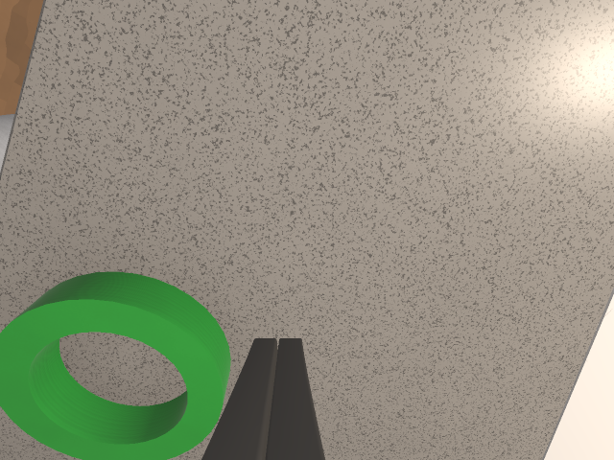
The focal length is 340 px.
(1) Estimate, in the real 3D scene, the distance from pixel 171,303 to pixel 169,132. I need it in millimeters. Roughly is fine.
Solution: 80
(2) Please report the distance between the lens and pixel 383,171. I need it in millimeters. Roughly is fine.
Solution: 157
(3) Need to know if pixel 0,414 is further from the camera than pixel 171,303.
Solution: Yes.
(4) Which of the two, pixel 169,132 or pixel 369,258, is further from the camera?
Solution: pixel 369,258
